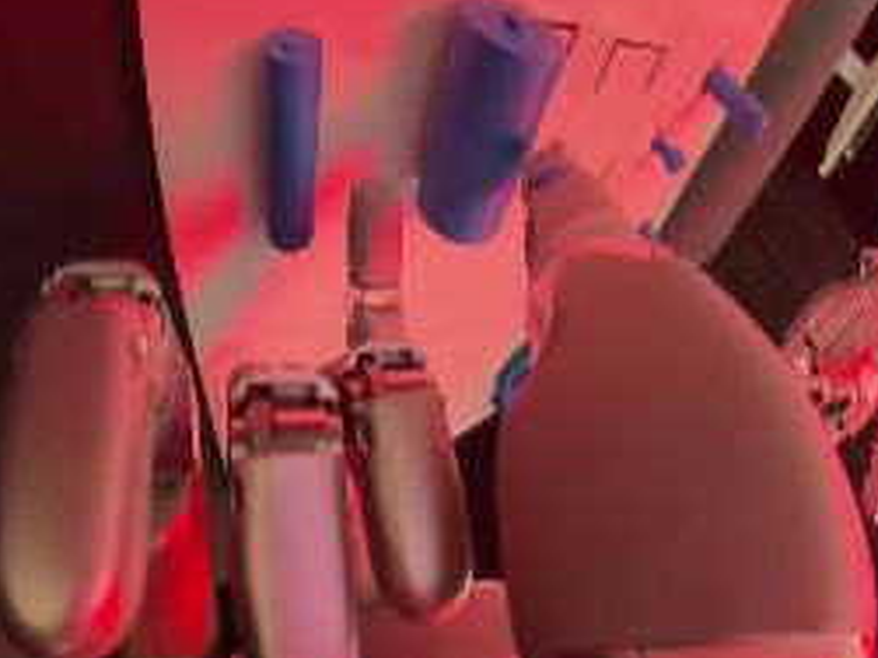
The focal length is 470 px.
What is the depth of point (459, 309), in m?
0.25
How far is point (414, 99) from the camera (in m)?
0.14
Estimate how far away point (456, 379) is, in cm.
31.6
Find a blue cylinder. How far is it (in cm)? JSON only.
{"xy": [498, 75], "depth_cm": 11.9}
